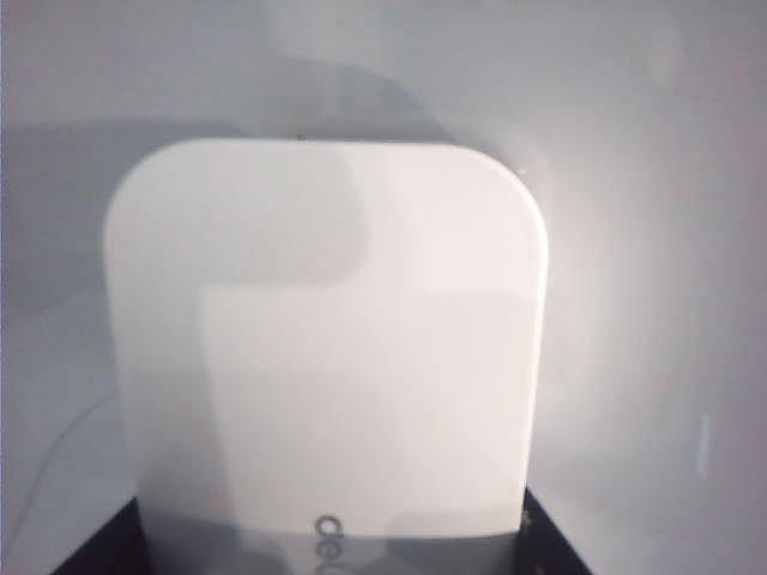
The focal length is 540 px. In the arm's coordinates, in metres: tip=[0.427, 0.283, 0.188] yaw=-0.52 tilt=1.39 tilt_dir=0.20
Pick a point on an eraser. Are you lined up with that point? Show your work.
Eraser: at (325, 347)
Spot straight below the gripper: (339, 497)
Error right in the image ~ -0.019 m
Error up in the image ~ 0.026 m
Image right, in the arm's axes = (cos(yaw), sin(yaw)) = (cos(-0.52), sin(-0.52)) = (0.868, -0.497)
Image up, in the arm's axes = (-sin(yaw), cos(yaw)) = (0.497, 0.868)
Move = error right * image right + error up * image up = -0.019 * (0.868, -0.497) + 0.026 * (0.497, 0.868) = (-0.004, 0.032) m
Goal = tip + move = (0.427, 0.283) + (-0.004, 0.032) = (0.423, 0.315) m
Distance to move = sqrt((-0.004)**2 + 0.032**2) = 0.032 m
Lined up (within 0.02 m)? 0.032 >= 0.02, so no
